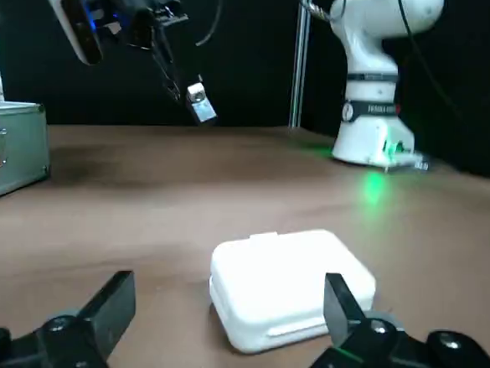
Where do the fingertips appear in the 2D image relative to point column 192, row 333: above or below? above
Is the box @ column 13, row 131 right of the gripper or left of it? left
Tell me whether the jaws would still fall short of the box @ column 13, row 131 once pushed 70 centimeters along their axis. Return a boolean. false
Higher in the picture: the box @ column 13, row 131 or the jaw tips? the box @ column 13, row 131
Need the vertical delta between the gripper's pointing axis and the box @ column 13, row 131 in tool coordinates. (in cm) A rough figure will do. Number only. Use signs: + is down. -7
